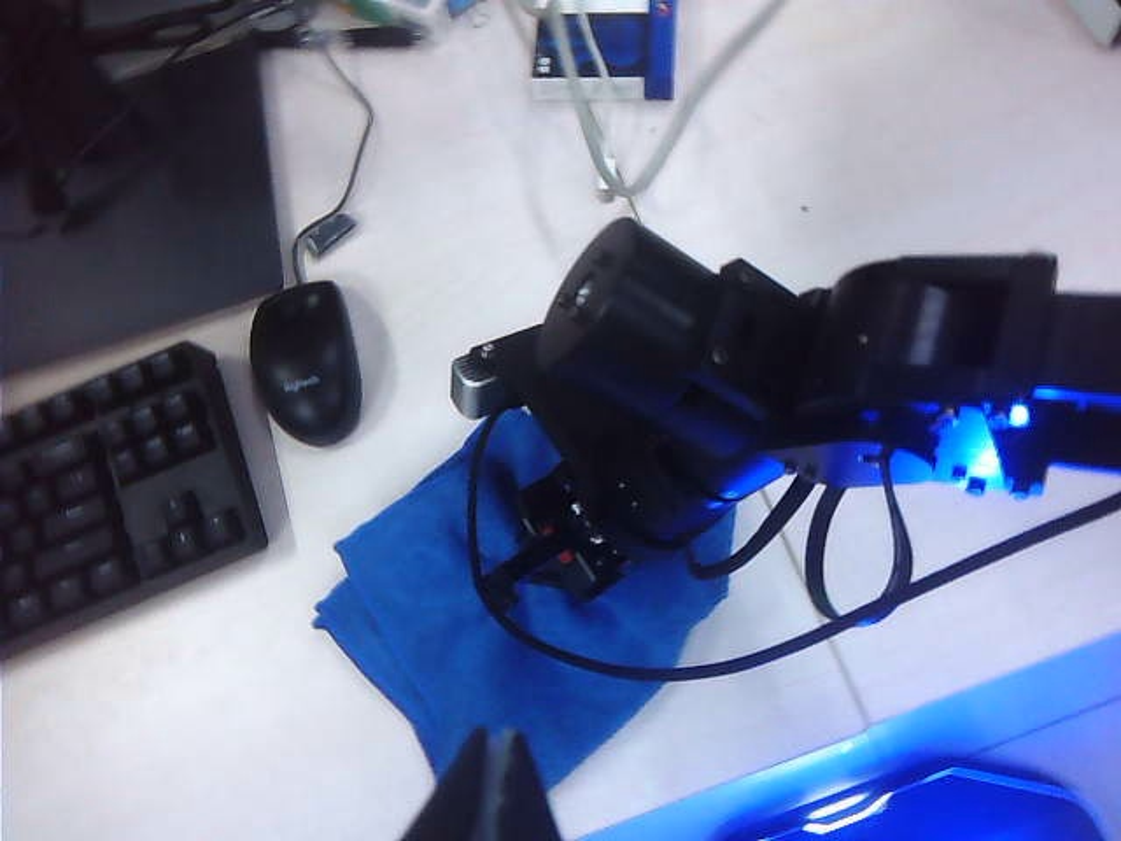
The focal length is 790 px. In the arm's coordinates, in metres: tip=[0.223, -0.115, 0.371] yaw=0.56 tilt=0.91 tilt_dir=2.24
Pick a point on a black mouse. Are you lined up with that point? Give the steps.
Black mouse: pixel (302, 340)
Where the gripper would land, going straight down: (645, 756)
Gap right in the picture ≈ -0.200 m
Gap up in the picture ≈ 0.226 m
Picture right, in the arm's axes = (cos(yaw), sin(yaw)) = (cos(0.56), sin(0.56)) = (0.847, 0.531)
Picture up, in the arm's axes = (-sin(yaw), cos(yaw)) = (-0.531, 0.847)
Move = gap right × picture right + gap up × picture up = -0.200 × (0.847, 0.531) + 0.226 × (-0.531, 0.847) = (-0.289, 0.085) m
New position = tip + move = (0.223, -0.115) + (-0.289, 0.085) = (-0.066, -0.030) m
Distance to move = √((-0.289)² + 0.085²) = 0.301 m
Lined up (within 0.02 m)? 0.301 ≥ 0.02, so no
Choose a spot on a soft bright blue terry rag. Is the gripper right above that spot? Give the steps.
Soft bright blue terry rag: pixel (407, 617)
Where the gripper would land, going straight down: (645, 756)
Gap right in the picture ≈ -0.122 m
Gap up in the picture ≈ 0.065 m
Picture right, in the arm's axes = (cos(yaw), sin(yaw)) = (cos(0.56), sin(0.56)) = (0.847, 0.531)
Picture up, in the arm's axes = (-sin(yaw), cos(yaw)) = (-0.531, 0.847)
Move = gap right × picture right + gap up × picture up = -0.122 × (0.847, 0.531) + 0.065 × (-0.531, 0.847) = (-0.138, -0.010) m
New position = tip + move = (0.223, -0.115) + (-0.138, -0.010) = (0.085, -0.125) m
Distance to move = √((-0.138)² + (-0.010)²) = 0.138 m
Lined up (within 0.02 m)? 0.138 ≥ 0.02, so no
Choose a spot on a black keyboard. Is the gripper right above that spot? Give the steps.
Black keyboard: pixel (126, 489)
Where the gripper would land, going straight down: (645, 756)
Gap right in the picture ≈ -0.293 m
Gap up in the picture ≈ 0.135 m
Picture right, in the arm's axes = (cos(yaw), sin(yaw)) = (cos(0.56), sin(0.56)) = (0.847, 0.531)
Picture up, in the arm's axes = (-sin(yaw), cos(yaw)) = (-0.531, 0.847)
Move = gap right × picture right + gap up × picture up = -0.293 × (0.847, 0.531) + 0.135 × (-0.531, 0.847) = (-0.320, -0.041) m
New position = tip + move = (0.223, -0.115) + (-0.320, -0.041) = (-0.097, -0.156) m
Distance to move = √((-0.320)² + (-0.041)²) = 0.323 m
Lined up (within 0.02 m)? 0.323 ≥ 0.02, so no
